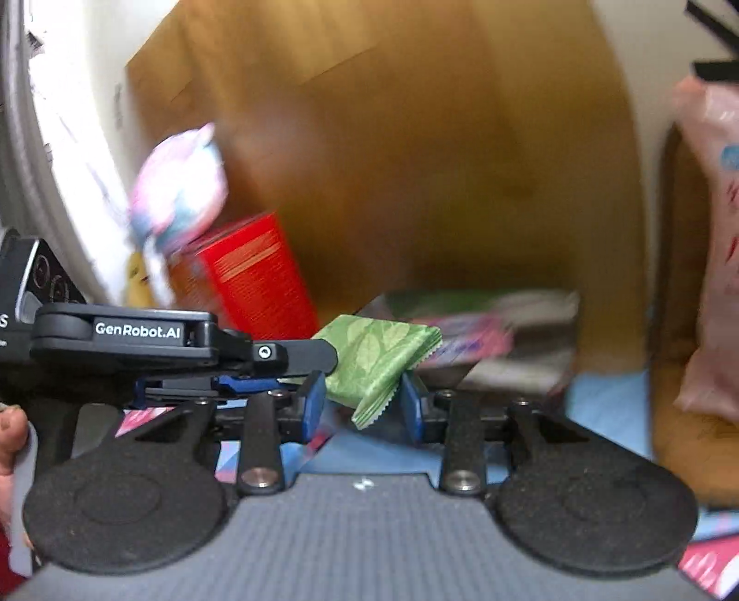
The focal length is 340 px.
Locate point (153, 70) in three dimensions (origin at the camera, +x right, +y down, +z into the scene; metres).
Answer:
(-0.320, -0.351, 0.373)

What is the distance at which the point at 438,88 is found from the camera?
0.22m

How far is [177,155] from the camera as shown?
1.074ft

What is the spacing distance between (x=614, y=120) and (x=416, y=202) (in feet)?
0.59

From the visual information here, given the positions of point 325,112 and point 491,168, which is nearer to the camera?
point 491,168

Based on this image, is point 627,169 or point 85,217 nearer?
point 627,169

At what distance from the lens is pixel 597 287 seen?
0.24m

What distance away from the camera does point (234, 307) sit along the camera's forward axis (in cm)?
32.5

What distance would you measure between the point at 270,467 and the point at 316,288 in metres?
0.37

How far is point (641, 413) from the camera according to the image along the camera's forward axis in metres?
0.18

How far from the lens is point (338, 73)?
0.26 metres

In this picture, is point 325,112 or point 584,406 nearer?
point 584,406

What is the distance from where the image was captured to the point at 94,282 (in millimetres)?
654

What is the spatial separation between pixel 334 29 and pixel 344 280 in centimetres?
26.7

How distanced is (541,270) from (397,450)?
0.19 meters

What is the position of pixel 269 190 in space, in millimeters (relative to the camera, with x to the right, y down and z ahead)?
(-107, -126, 384)

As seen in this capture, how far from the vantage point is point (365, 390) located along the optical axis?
0.479 ft
